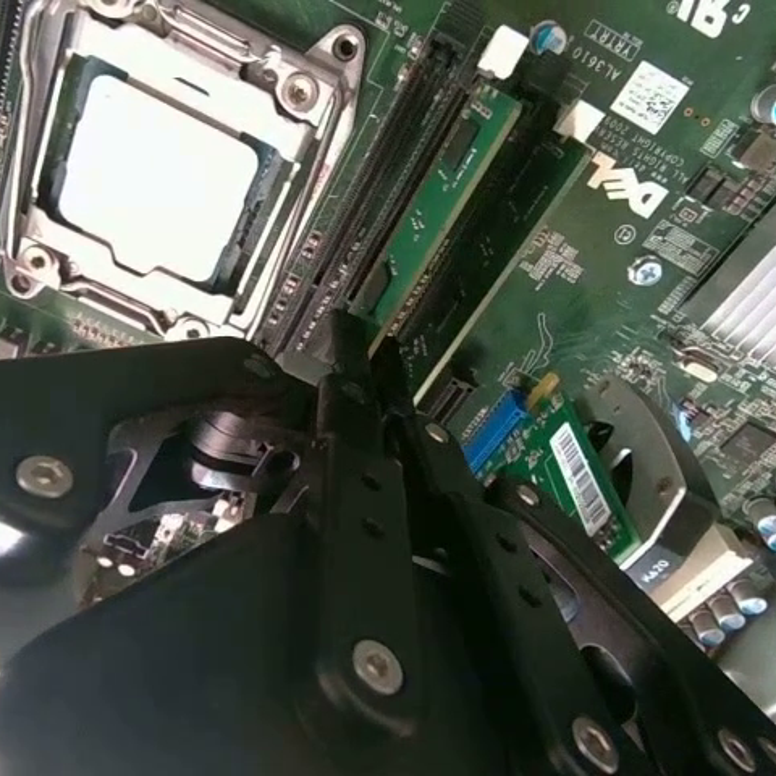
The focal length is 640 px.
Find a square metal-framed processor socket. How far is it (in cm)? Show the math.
Location: (181, 138)
Endpoints: (14, 143), (322, 191)
Size in the image = √((322 - 14)² + (191 - 143)²) = 312 px
True size ≈ 7.8 cm
Depth = focal length · true size / size in the image = 640 · 7.8 / 312 = 16.0 cm
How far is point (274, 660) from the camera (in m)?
0.068
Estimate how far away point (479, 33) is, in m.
0.140
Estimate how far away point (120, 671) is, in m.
0.061
